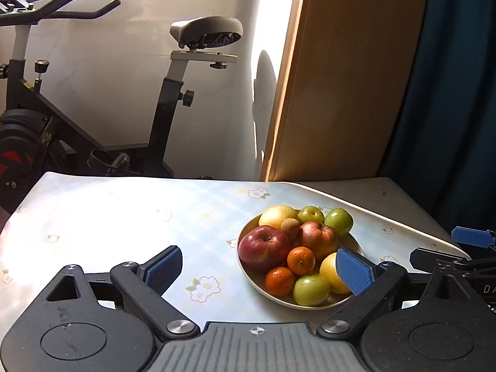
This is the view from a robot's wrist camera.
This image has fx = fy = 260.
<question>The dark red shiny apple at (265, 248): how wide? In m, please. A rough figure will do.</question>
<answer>About 0.07 m across.</answer>
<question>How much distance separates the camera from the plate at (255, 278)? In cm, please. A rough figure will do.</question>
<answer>34 cm.</answer>
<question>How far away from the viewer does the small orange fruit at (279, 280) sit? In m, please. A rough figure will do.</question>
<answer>Depth: 0.32 m.</answer>
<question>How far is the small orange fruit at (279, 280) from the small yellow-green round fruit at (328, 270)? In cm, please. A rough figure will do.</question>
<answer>I'd say 7 cm.</answer>
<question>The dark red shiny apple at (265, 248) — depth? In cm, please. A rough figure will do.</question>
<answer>About 34 cm.</answer>
